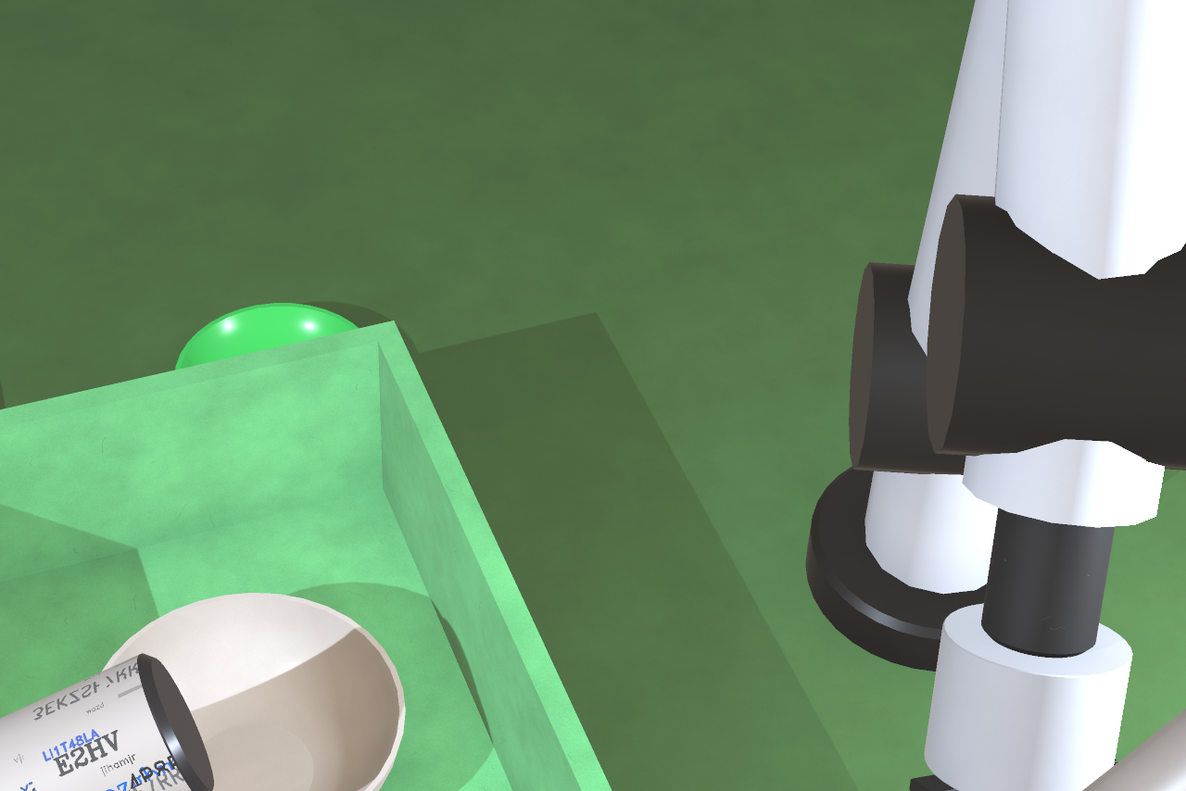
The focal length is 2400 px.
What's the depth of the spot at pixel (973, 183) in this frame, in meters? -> About 1.07 m.
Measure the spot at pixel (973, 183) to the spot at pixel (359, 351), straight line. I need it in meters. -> About 0.38 m.
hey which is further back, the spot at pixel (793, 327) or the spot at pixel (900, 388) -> The spot at pixel (793, 327).
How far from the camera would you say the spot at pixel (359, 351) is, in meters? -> About 1.30 m.
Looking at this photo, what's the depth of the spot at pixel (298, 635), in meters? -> About 1.26 m.
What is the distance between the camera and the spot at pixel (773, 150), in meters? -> About 1.62 m.
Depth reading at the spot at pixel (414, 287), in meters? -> About 1.51 m.
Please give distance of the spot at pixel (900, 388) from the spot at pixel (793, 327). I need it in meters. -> About 0.31 m.
